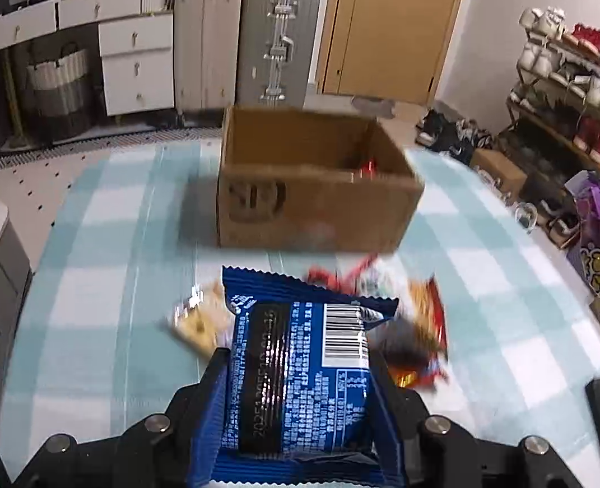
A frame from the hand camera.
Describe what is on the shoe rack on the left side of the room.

The rack is actually on the right side of the room, and it holds several pairs of shoes.

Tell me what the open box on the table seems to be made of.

Brown cardboard

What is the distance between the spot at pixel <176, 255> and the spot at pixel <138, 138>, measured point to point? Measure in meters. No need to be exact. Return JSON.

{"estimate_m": 1.71}

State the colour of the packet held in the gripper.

The packet is mostly blue.

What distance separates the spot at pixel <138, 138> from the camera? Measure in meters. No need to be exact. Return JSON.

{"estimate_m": 1.79}

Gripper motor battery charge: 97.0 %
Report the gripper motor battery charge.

97.0 %

